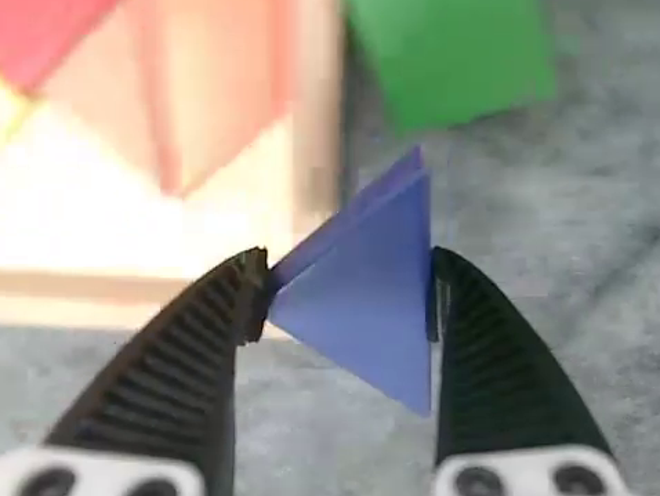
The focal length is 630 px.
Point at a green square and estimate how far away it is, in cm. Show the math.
Position in the image: (446, 18)
Edge pixels: (366, 54), (538, 4)
Span in pixels = sqrt((538 - 366)^2 + (54 - 4)^2) = 179 px
True span ≈ 3.5 cm
Distance = focal length * true span / span in pixels = 630 * 3.5 / 179 = 12.3 cm
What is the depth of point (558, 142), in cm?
14.4
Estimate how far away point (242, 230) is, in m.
0.155
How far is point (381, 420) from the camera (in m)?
0.186
